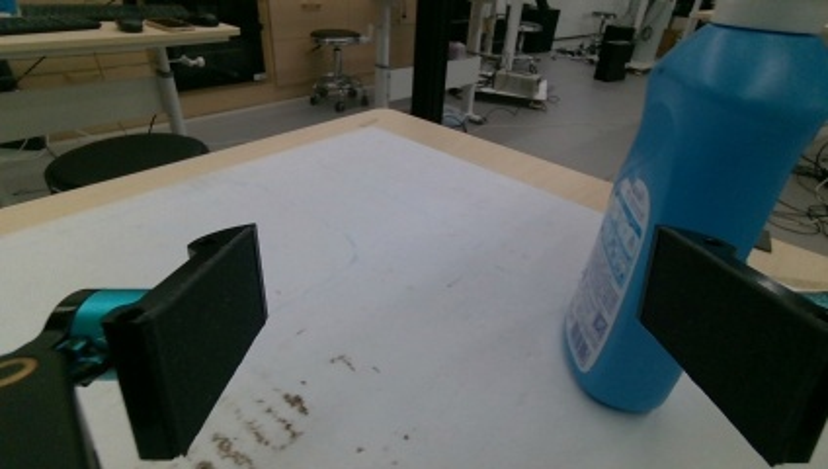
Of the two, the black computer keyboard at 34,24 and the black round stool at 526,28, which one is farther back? Between the black round stool at 526,28 and the black computer keyboard at 34,24, the one that lies farther from the camera is the black round stool.
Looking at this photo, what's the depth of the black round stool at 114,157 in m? From the viewpoint of this photo, the black round stool at 114,157 is 0.869 m away.
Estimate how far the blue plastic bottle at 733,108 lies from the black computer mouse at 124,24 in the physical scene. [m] The distance of the black computer mouse at 124,24 from the blue plastic bottle at 733,108 is about 1.505 m.
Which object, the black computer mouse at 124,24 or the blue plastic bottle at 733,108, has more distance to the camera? Checking the black computer mouse at 124,24 against the blue plastic bottle at 733,108, the farther from the camera turns out to be the black computer mouse.
